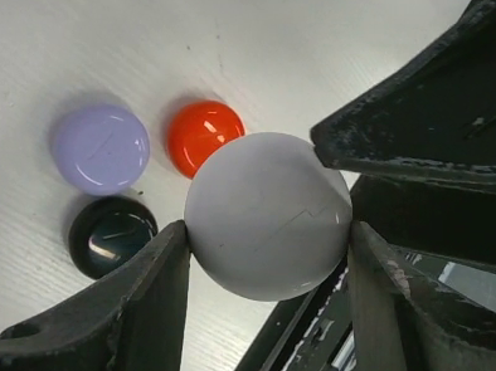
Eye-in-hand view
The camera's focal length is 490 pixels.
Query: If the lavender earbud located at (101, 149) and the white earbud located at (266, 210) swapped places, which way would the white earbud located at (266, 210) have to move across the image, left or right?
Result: left
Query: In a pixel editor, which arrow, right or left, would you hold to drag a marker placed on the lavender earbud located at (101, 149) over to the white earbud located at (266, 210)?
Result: right
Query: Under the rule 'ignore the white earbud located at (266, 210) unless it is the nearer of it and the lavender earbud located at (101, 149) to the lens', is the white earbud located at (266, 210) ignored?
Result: no
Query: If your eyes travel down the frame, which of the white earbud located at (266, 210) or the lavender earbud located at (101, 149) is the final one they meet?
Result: the white earbud
